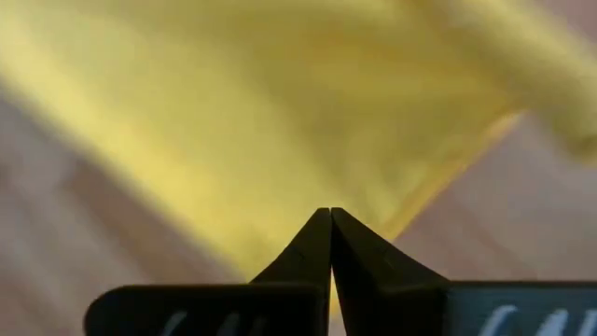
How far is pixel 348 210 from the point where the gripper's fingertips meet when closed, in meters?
0.05

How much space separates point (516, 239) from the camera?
140 millimetres

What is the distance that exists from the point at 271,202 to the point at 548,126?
0.13 metres

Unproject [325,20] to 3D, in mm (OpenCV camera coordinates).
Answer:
(10, -69, 139)

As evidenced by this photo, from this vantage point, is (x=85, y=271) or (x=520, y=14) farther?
(x=85, y=271)

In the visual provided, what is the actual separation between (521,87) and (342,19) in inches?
3.23

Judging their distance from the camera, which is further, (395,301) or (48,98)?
(48,98)

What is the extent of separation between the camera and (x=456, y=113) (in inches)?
5.28

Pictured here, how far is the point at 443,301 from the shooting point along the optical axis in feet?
0.12

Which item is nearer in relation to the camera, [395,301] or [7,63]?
[395,301]

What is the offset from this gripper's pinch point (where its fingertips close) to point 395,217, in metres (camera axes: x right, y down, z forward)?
(0.036, 0.006, 0.042)

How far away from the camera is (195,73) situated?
15.9cm

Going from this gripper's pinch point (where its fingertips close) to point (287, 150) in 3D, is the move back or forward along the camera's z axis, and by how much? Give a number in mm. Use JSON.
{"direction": "forward", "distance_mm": 47}

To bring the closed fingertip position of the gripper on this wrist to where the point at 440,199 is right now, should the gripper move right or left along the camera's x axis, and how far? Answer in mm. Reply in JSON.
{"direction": "right", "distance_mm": 55}

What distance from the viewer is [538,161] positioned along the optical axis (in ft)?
0.43

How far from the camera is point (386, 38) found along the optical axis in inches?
5.29

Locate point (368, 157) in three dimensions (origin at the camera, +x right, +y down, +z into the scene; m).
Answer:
(0.032, -0.006, 0.147)

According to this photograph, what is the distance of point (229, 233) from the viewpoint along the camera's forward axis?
176 mm

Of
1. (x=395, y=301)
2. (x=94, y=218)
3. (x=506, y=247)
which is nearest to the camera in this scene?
(x=395, y=301)

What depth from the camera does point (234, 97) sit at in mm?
157

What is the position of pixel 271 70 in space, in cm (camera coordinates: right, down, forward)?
(-1.6, -4.9, 14.9)

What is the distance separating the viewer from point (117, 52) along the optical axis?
0.17 m

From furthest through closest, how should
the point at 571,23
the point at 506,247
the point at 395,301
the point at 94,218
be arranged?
1. the point at 94,218
2. the point at 506,247
3. the point at 571,23
4. the point at 395,301

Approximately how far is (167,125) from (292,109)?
74 mm

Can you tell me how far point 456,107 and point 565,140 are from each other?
0.05 metres

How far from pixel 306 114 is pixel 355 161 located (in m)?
0.03

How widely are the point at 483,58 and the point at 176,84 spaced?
0.15 metres
